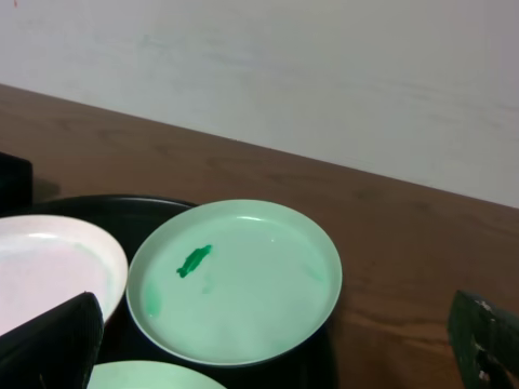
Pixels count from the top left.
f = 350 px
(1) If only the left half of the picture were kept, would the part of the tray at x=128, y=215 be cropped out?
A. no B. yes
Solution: A. no
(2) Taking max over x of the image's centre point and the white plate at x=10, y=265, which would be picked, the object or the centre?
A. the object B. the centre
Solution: B. the centre
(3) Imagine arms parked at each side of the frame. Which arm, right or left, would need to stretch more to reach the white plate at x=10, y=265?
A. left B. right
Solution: B. right
